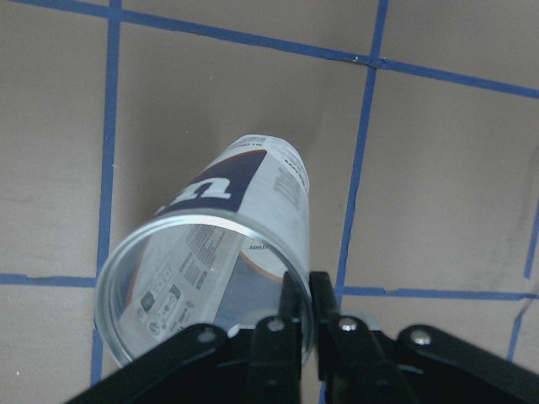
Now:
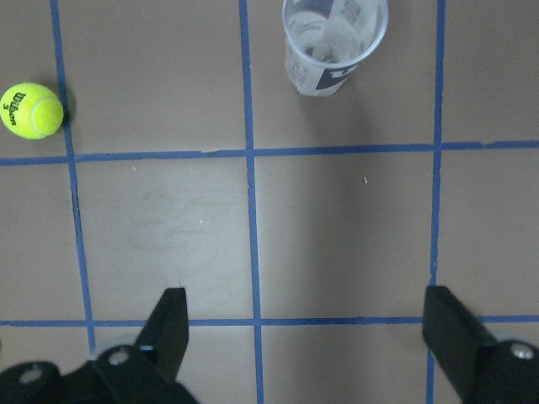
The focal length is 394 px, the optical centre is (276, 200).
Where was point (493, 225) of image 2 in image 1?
hidden
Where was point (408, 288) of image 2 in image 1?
out of view
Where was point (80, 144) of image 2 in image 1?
out of view
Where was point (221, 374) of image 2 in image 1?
out of view
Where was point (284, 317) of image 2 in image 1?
out of view
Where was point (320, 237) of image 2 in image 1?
hidden
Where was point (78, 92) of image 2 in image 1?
out of view
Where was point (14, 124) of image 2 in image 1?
out of view
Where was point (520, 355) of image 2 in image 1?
on the gripper
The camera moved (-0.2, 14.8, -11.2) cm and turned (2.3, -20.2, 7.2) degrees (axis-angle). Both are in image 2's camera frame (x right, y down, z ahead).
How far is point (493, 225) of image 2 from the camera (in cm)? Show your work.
Same point in image 1: hidden, so can't triangulate
Depth: about 51.3 cm
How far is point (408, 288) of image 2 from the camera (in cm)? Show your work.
Same point in image 1: out of view, so can't triangulate
Depth: about 53.0 cm
